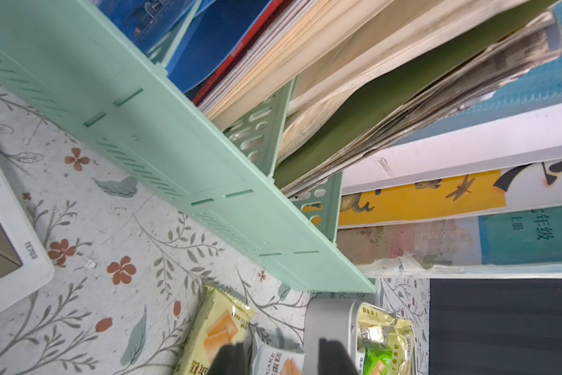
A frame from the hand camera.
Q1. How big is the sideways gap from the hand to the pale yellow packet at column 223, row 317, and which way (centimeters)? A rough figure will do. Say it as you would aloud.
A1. Left four centimetres.

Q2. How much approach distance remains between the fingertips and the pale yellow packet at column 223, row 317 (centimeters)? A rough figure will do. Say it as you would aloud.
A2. Ten centimetres.

